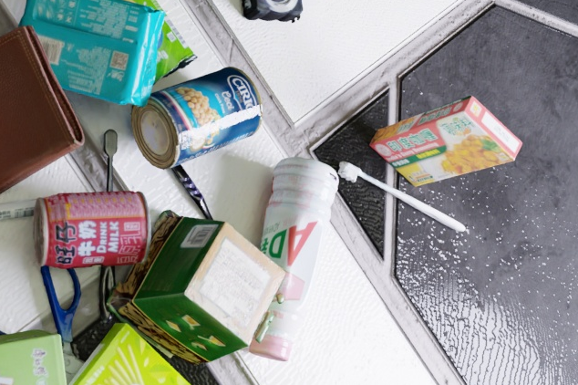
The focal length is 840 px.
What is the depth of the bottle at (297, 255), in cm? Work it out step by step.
Edge pixels: (310, 159), (258, 355)
Physical span across the line of sight ≈ 20.3 cm
Apparent span = √((310 - 258)² + (355 - 159)²) = 203 px
Depth = focal length · physical span / apparent span = 840 · 20.3 / 203 = 84.0 cm
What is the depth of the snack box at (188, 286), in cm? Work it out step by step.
Edge pixels: (135, 265), (254, 336)
Physical span across the line of sight ≈ 12.6 cm
Apparent span = √((254 - 135)² + (336 - 265)²) = 139 px
Depth = focal length · physical span / apparent span = 840 · 12.6 / 139 = 76.1 cm
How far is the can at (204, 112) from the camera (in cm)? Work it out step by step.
Edge pixels: (136, 142), (257, 92)
Physical span across the line of sight ≈ 12.8 cm
Apparent span = √((257 - 136)² + (142 - 92)²) = 131 px
Depth = focal length · physical span / apparent span = 840 · 12.8 / 131 = 82.1 cm
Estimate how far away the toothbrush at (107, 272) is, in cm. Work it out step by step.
Edge pixels: (109, 129), (107, 320)
Physical span across the line of sight ≈ 17.9 cm
Apparent span = √((109 - 107)² + (320 - 129)²) = 191 px
Depth = focal length · physical span / apparent span = 840 · 17.9 / 191 = 78.7 cm
